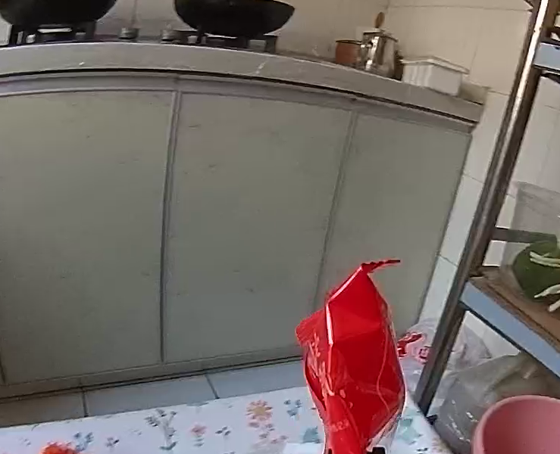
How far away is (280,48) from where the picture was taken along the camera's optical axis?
1.49 m

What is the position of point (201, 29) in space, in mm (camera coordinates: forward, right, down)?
(1095, -208, -503)

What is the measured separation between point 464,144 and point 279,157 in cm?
53.0

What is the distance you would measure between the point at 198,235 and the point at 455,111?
707mm

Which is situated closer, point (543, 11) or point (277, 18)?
point (543, 11)

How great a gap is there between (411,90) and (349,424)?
3.506 feet

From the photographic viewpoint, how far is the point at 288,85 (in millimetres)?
962

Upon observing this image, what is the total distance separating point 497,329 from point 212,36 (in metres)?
0.96

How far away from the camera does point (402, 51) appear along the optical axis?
4.817ft

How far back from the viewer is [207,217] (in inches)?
39.38

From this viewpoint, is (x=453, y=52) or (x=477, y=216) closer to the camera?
(x=477, y=216)

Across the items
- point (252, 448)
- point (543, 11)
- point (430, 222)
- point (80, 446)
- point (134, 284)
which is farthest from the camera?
point (430, 222)

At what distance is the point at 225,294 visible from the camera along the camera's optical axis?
108.4 centimetres

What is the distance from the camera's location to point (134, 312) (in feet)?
3.29

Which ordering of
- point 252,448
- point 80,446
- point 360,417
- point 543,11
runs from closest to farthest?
point 360,417, point 80,446, point 252,448, point 543,11

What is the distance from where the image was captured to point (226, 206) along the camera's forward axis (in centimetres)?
100.9

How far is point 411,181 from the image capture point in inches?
46.07

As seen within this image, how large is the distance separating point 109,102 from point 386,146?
636 millimetres

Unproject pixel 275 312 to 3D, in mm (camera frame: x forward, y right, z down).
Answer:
(1161, -12, 215)

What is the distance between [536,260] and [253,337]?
75.9 cm

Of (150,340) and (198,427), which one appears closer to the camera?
(198,427)

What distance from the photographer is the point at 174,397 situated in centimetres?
106.3

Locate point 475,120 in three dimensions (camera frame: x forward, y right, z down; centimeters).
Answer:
(116.8, 50.6, -31.0)
